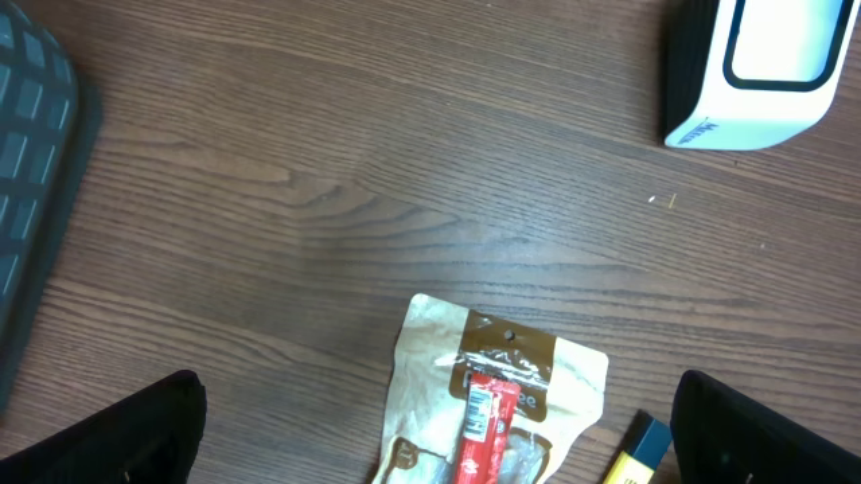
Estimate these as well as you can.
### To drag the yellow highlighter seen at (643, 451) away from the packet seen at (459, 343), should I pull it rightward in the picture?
yes

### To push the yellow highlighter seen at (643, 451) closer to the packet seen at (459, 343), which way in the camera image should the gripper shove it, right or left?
left

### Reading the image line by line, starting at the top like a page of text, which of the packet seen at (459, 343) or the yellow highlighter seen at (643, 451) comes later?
the yellow highlighter

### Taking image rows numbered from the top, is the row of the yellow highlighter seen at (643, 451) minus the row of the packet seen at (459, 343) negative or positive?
positive

